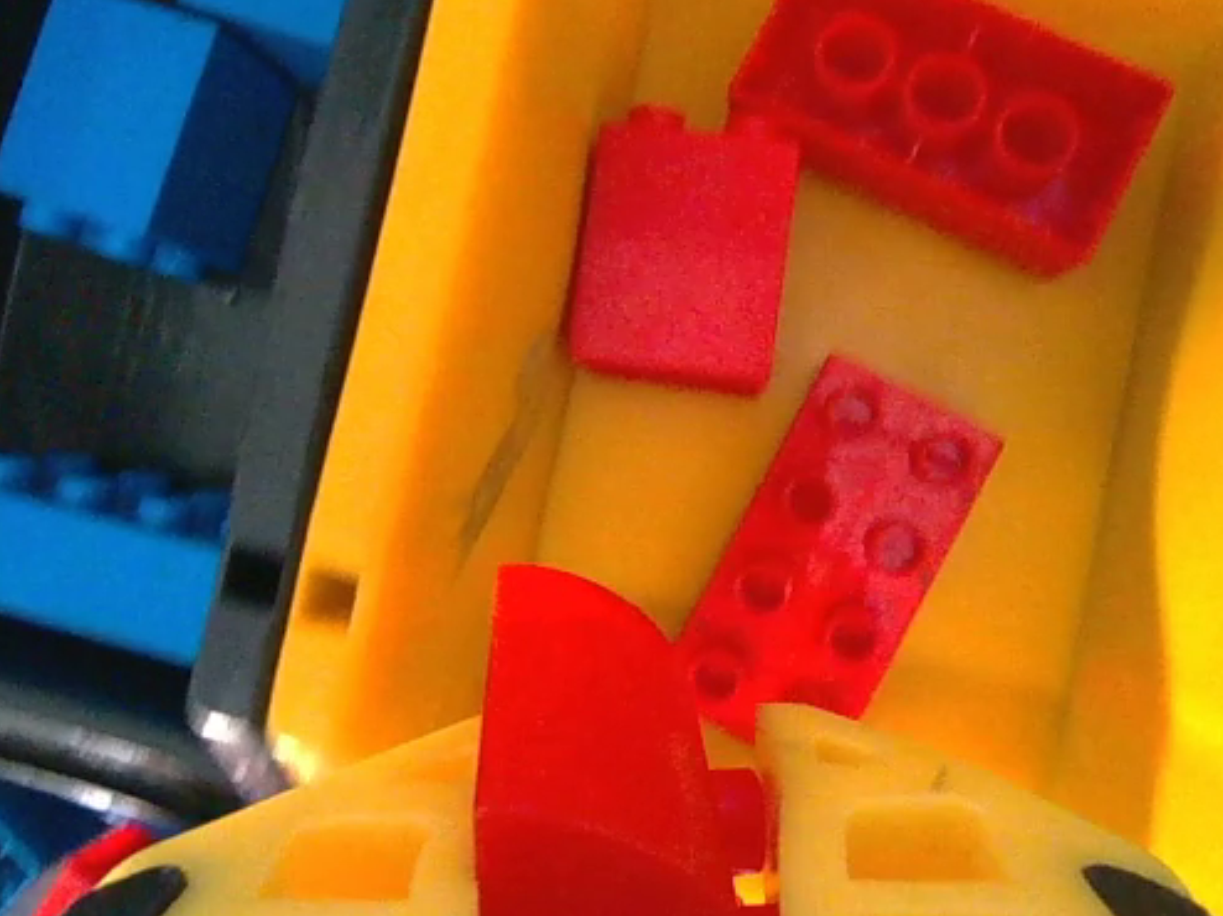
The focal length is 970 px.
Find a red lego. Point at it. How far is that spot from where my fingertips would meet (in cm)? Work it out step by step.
Where the fingertips would meet: at (630, 760), depth ~ 9.3 cm
Red lego: at (932, 97), depth ~ 15.7 cm
Forward = object depth - fingertip depth = 15.7 - 9.3 = 6.4 cm
Right of the fingertips ~ 5.0 cm
Down from the fingertips ~ -8.4 cm
Distance = sqrt(forward**2 + right**2 + down**2) = sqrt(6.4**2 + 5.0**2 + (-8.4)**2) = 11.7 cm
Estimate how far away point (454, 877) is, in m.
0.062
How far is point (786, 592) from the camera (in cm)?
15.7
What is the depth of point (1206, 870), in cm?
11.8
